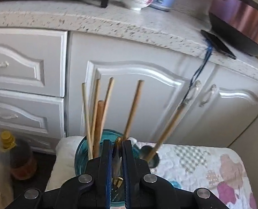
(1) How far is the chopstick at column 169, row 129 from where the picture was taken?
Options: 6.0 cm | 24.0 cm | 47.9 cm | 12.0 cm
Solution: 24.0 cm
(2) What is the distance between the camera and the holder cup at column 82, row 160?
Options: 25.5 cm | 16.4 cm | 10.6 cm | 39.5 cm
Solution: 25.5 cm
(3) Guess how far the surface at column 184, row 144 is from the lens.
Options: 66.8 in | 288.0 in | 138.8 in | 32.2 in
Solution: 32.2 in
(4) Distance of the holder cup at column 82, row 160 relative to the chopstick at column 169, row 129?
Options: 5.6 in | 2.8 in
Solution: 5.6 in
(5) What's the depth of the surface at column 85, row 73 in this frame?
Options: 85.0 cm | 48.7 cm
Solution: 48.7 cm
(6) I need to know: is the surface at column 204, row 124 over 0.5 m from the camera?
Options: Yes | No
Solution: Yes
